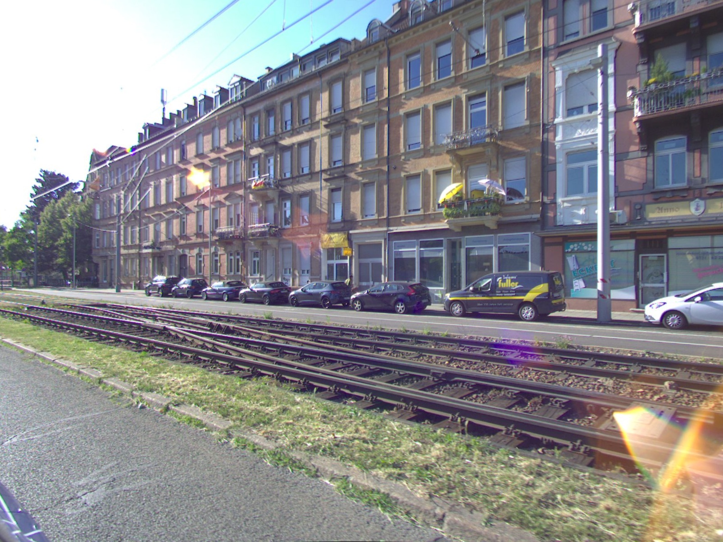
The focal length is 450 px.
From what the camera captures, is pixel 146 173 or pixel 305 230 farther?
pixel 146 173

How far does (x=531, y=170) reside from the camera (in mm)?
21661

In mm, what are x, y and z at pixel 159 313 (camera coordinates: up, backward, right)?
(-1621, -17507, -7890)

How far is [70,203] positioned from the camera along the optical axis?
70.0m

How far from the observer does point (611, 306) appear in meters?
16.3

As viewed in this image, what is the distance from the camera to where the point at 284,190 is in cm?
3379

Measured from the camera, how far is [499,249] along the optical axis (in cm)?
2279

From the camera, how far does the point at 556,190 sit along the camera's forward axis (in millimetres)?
20855

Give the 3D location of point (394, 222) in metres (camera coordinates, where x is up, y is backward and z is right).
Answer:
(2.82, -26.93, 1.98)

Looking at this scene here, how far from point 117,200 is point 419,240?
35.3 metres

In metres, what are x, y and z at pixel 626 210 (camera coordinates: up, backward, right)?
(2.44, -18.97, 11.05)

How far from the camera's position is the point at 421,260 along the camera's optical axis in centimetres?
2572

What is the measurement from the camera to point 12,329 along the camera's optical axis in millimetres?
11982

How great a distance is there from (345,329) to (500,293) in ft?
26.7

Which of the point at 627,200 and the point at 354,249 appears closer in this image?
the point at 627,200

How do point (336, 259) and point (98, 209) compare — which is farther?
point (98, 209)

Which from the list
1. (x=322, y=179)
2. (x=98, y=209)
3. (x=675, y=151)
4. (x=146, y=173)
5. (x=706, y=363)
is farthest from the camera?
(x=98, y=209)

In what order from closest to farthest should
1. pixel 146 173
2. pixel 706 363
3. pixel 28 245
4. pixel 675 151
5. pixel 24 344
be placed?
1. pixel 706 363
2. pixel 24 344
3. pixel 675 151
4. pixel 146 173
5. pixel 28 245

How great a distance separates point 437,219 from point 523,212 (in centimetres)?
473

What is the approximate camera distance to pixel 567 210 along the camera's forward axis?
67.6 feet

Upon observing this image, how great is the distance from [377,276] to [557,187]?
11.4 metres

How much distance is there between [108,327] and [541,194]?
1856 centimetres

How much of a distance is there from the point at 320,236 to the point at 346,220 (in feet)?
7.84
